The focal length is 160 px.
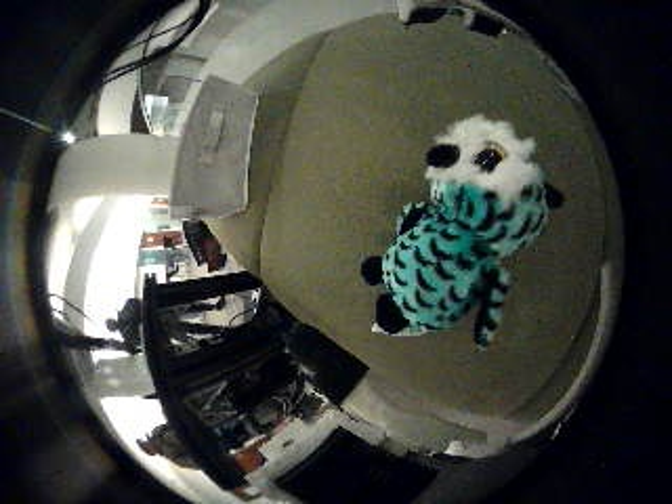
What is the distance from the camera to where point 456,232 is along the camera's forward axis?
0.07 meters

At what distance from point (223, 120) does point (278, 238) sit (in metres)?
0.30

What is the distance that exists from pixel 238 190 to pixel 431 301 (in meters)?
0.38

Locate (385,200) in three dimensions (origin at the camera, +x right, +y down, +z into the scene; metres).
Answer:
(0.056, -0.050, 0.159)

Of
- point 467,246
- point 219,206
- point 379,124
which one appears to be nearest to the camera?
point 467,246

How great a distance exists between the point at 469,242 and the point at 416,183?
0.322ft

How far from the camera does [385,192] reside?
15.8cm

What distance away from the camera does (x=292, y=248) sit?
25.0 centimetres

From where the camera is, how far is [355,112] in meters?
0.17

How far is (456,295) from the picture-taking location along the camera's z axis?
0.215 ft

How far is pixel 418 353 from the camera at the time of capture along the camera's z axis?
0.15m

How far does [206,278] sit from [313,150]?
431mm

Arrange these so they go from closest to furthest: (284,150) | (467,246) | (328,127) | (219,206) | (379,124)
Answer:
(467,246)
(379,124)
(328,127)
(284,150)
(219,206)

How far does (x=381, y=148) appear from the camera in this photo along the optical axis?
0.504 ft

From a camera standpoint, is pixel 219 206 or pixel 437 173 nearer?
pixel 437 173

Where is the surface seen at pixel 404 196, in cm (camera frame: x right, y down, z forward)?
(7.3, -5.2, 14.7)

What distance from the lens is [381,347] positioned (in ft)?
0.58

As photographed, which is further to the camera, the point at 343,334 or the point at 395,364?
the point at 343,334

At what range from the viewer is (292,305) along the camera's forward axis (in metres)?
0.27

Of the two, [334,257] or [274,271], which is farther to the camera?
[274,271]

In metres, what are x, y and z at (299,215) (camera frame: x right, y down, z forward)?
(-0.051, -0.049, 0.234)

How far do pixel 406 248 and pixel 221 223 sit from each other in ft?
1.85

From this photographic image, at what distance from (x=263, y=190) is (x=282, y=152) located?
0.277 feet
